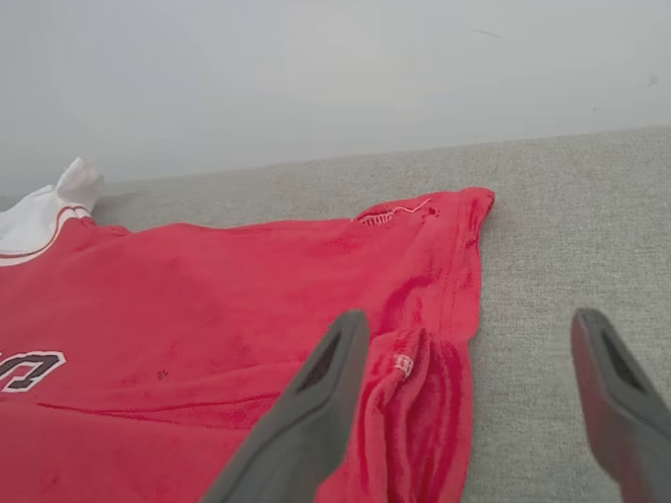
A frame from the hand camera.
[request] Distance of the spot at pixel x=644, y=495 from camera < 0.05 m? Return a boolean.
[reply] False
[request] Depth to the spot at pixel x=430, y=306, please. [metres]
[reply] 0.224
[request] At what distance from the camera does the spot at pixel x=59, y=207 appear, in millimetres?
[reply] 398
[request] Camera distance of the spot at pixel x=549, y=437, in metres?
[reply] 0.178
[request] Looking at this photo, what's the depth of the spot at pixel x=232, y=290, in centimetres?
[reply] 27.3
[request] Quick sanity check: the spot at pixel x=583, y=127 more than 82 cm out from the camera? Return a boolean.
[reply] False
